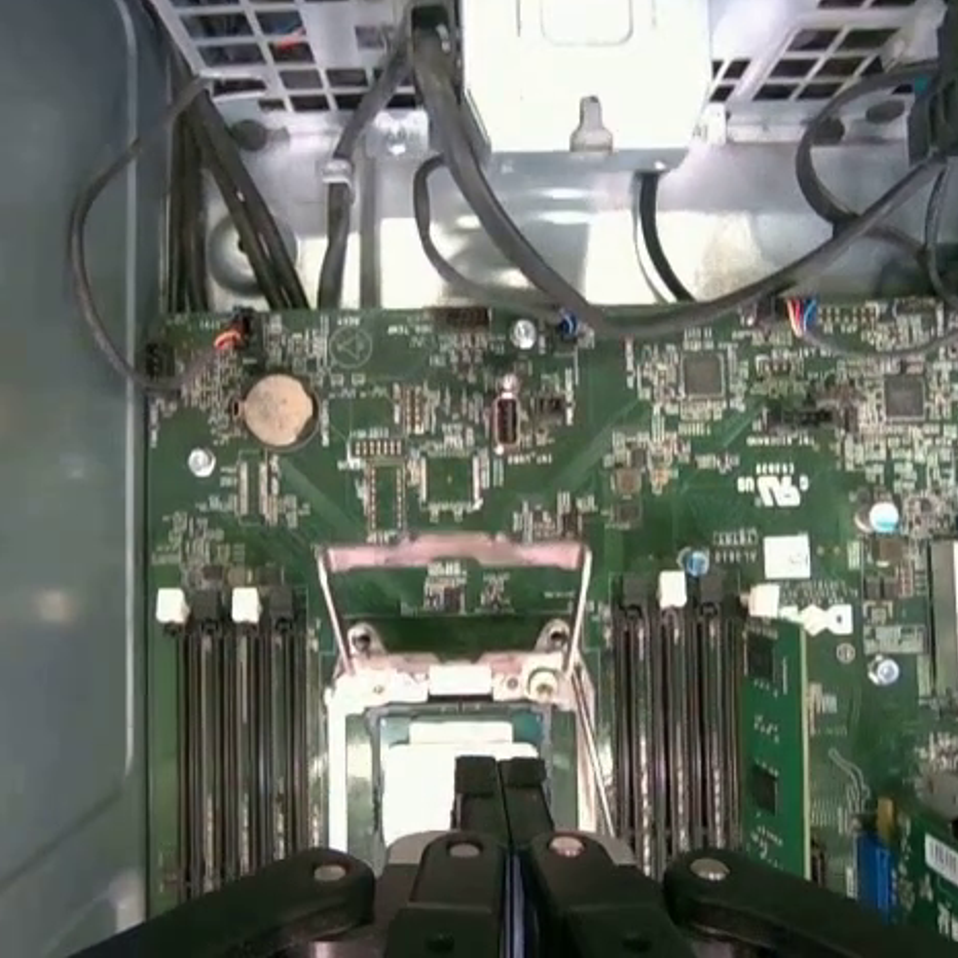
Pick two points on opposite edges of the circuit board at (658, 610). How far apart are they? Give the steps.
Physical size ≈ 21.7 cm
Endpoints: (158, 609), (933, 611)
Apparent size = √((933 - 158)² + (611 - 609)²) = 775 px
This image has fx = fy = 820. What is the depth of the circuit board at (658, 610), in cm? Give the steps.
Distance = focal length × physical size / apparent size = 820 × 21.7 / 775 = 23.0 cm
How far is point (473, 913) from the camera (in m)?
0.092
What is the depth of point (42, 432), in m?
0.186
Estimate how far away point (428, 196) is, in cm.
25.5
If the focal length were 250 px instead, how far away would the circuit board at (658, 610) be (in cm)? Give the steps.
Distance = focal length × physical size / apparent size = 250 × 21.7 / 775 = 7.0 cm
